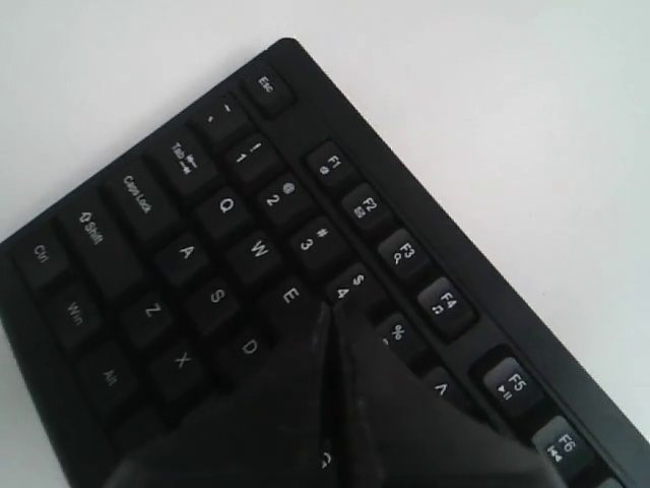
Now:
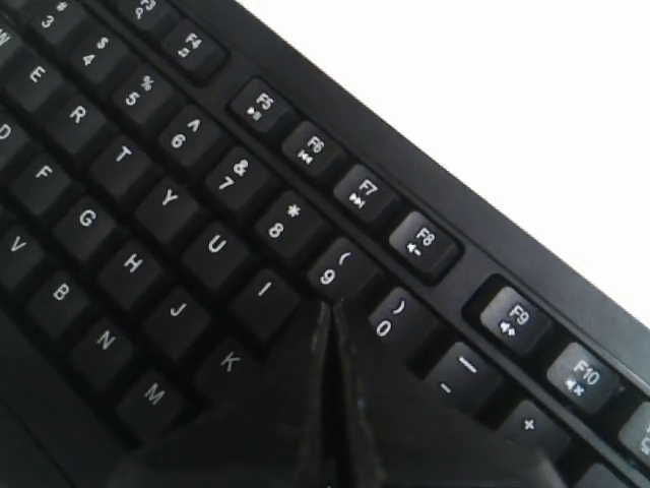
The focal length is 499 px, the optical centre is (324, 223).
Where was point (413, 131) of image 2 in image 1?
[636, 409]
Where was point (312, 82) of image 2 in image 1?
[563, 367]
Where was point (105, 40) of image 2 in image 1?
[361, 276]
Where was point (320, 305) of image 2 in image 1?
on the gripper
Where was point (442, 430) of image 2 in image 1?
on the gripper
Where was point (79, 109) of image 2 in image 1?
hidden
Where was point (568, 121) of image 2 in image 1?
out of view
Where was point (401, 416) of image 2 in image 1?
on the gripper
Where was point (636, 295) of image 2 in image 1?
out of view
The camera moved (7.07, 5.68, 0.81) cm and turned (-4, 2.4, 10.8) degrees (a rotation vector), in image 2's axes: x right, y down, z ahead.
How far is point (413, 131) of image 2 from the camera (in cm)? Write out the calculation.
Same point in image 1: (636, 409)
Lens distortion: small
With the camera's turn undone = (636, 409) rotated by (4, -2.4, -10.8) degrees = (627, 310)
Disparity in x = 627 - 413 = 214 px
Pixels from centre = 627 - 324 = 303 px
Depth = (focal length * move right - pixels from centre * move ahead) / disparity = (499 * 7.07 - 303 * 0.81) / 214 = (3527.93 - 245.43) / 214 = 3282.5 / 214 = 15.3 cm
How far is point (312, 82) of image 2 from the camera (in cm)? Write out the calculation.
Same point in image 1: (563, 367)
Lens distortion: small
With the camera's turn undone = (563, 367) rotated by (4, -2.4, -10.8) degrees = (553, 284)
Disparity in x = 553 - 312 = 241 px
Pixels from centre = 553 - 324 = 229 px
Depth = (focal length * move right - pixels from centre * move ahead) / disparity = (499 * 7.07 - 229 * 0.81) / 241 = (3527.93 - 185.49) / 241 = 3342.44 / 241 = 13.9 cm
